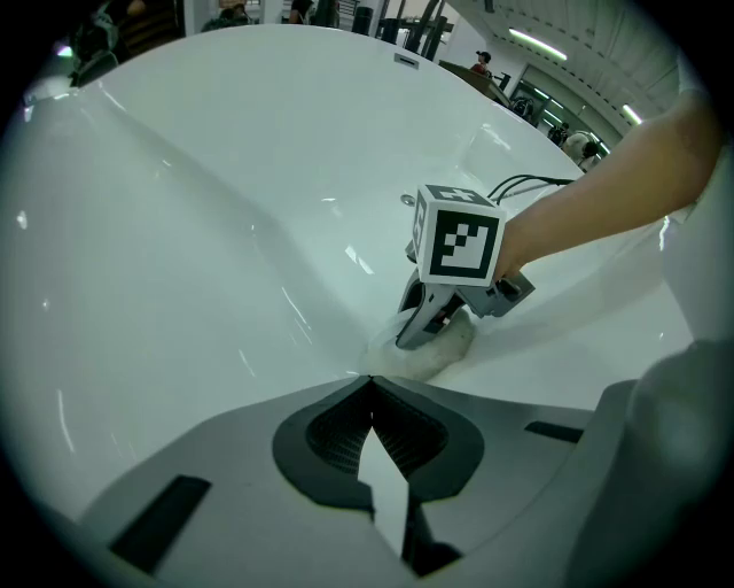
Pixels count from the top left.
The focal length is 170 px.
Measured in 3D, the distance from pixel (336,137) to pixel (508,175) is 90.8 centimetres.
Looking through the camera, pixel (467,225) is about 11.4 centimetres away.
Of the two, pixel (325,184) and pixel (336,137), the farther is pixel (325,184).
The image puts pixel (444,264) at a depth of 13.3 centimetres.
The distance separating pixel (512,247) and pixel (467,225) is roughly 7.9 centimetres.
